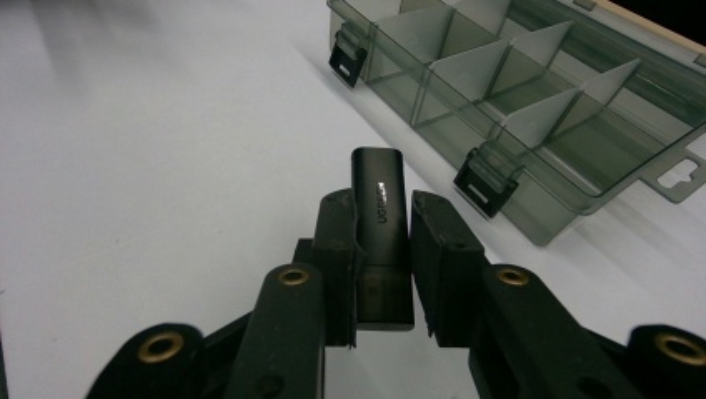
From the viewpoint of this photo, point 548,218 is 159 mm away.
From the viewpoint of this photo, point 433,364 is 135 mm away.
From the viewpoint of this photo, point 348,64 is 225 mm away.
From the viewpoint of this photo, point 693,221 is 193 mm away.
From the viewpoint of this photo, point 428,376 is 132 mm away.
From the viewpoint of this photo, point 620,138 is 179 mm away.
